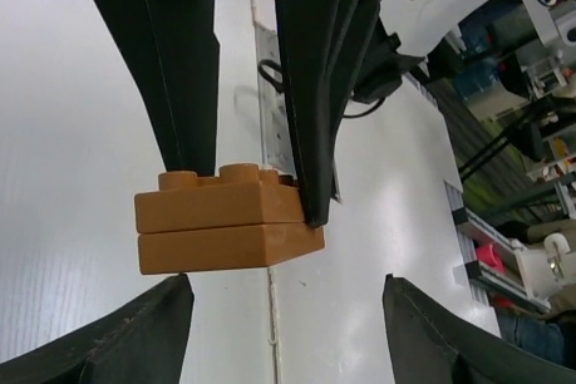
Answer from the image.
Question: So how long's the brown lego @ [236, 220]? Answer in centimeters. Roughly is fine. Digits only.
Answer: 4

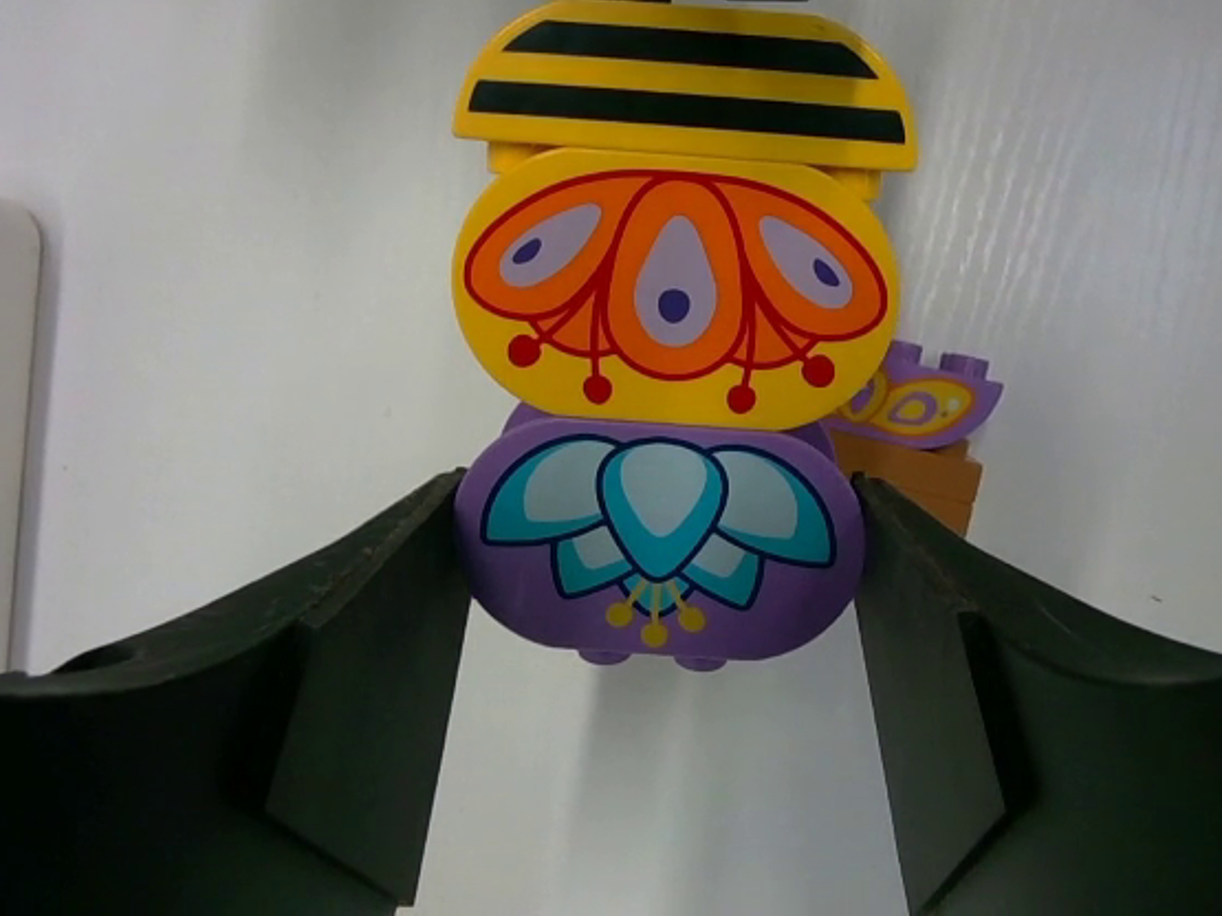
Question: So how long's the purple flower-printed lego @ [705, 547]? Answer in centimeters. Roughly is fine. Digits only.
Answer: 6

